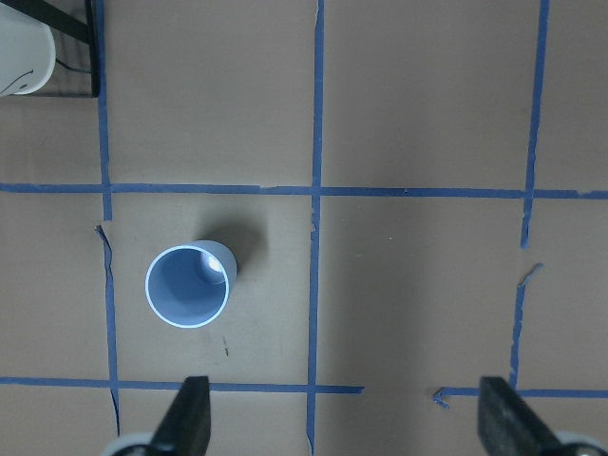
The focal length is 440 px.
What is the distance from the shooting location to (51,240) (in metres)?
0.515

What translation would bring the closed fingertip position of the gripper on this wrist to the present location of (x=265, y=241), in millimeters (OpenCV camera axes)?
(-60, -44, 352)

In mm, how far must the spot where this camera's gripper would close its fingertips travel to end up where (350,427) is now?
423

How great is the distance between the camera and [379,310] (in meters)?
0.519

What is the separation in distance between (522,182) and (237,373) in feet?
1.316

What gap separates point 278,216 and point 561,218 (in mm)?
323

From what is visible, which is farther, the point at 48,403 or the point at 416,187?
the point at 48,403

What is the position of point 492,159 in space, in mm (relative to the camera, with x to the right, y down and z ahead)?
(208, -79, 494)

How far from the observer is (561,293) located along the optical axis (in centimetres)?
51.2

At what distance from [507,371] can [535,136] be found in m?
0.277

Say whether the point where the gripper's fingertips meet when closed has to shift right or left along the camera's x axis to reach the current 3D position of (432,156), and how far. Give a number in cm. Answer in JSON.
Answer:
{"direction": "right", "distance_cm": 12.9}

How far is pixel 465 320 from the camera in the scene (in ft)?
1.702

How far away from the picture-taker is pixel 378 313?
520mm

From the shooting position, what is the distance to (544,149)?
49.1 centimetres

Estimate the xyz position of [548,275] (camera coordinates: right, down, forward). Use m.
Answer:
(0.281, 0.054, 0.510)

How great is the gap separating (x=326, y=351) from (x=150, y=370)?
215mm

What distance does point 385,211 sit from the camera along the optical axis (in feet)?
1.653

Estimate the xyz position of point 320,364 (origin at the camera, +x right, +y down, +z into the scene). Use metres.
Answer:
(0.017, 0.162, 0.530)

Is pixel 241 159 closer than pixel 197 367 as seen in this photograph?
Yes

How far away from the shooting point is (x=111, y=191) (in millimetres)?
507

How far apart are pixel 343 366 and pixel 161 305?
23.0cm

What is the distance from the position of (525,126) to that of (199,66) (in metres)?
0.367

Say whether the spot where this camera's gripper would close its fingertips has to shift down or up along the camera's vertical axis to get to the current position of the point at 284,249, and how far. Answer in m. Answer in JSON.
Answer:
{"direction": "up", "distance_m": 0.035}

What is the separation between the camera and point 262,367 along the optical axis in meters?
0.532
